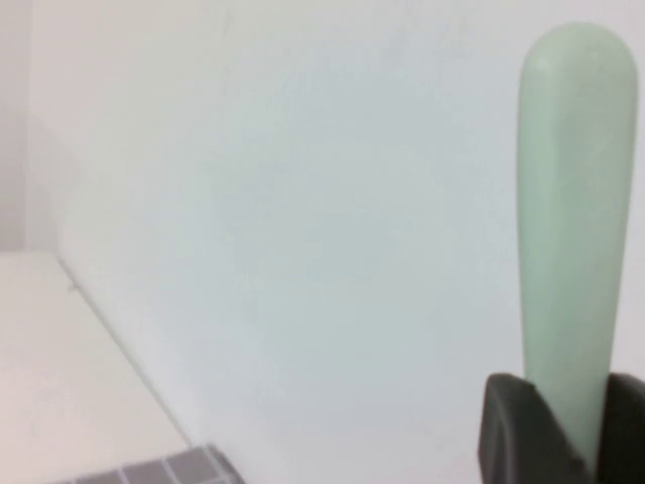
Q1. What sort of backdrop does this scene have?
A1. Plain, pale whitish surfaces

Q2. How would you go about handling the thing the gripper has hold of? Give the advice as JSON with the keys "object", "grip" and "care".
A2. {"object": "long pale green object with a rounded end", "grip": "keep it held between the two dark fingers with a steady, moderate squeeze", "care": "move slowly so that the free rounded end doesn't knock into anything"}

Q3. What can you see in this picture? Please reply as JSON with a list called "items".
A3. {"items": ["pale green object with a rounded end", "dark gripper fingers", "large plain whitish surface", "grey object with light grid lines", "off-white flat area at the left"]}

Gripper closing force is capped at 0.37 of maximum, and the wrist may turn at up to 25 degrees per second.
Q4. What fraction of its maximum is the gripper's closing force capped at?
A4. 0.37 of maximum

Q5. Let me know the depth of the mint-green spoon located at (574, 221). Reply in plain English.
A5. The camera is 9.7 centimetres from the mint-green spoon located at (574, 221).

